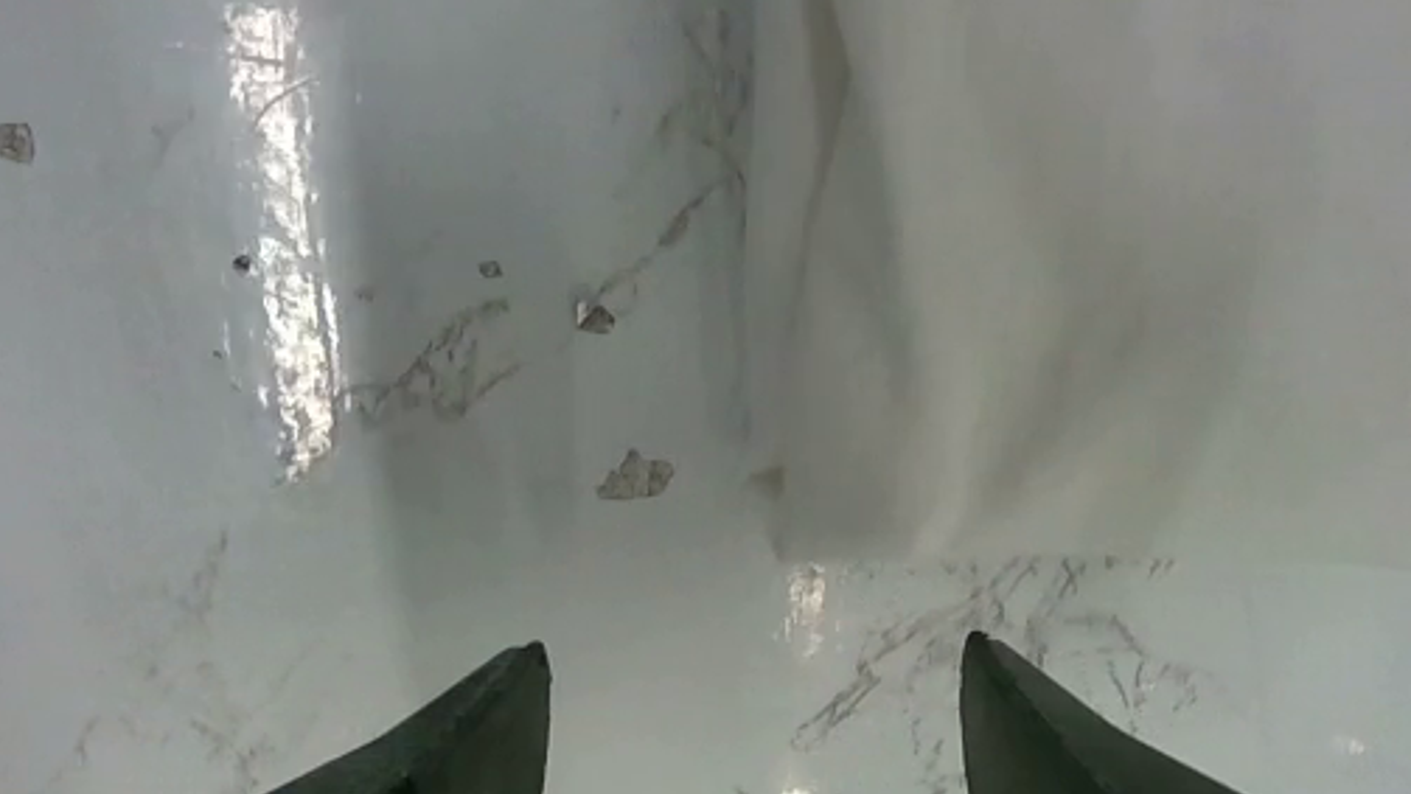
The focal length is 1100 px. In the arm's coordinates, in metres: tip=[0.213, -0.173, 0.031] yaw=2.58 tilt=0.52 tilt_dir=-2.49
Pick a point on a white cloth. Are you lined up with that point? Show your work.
White cloth: pixel (1199, 194)
Spot straight below the gripper: (720, 595)
Gap right in the image ≈ 0.066 m
Gap up in the image ≈ 0.060 m
Image right, in the arm's axes = (cos(yaw), sin(yaw)) = (cos(2.58), sin(2.58)) = (-0.846, 0.533)
Image up, in the arm's axes = (-sin(yaw), cos(yaw)) = (-0.533, -0.846)
Move = gap right × image right + gap up × image up = 0.066 × (-0.846, 0.533) + 0.060 × (-0.533, -0.846) = (-0.088, -0.016) m
New position = tip + move = (0.213, -0.173) + (-0.088, -0.016) = (0.125, -0.189) m
Distance to move = √((-0.088)² + (-0.016)²) = 0.089 m
Lined up (within 0.02 m)? 0.089 ≥ 0.02, so no
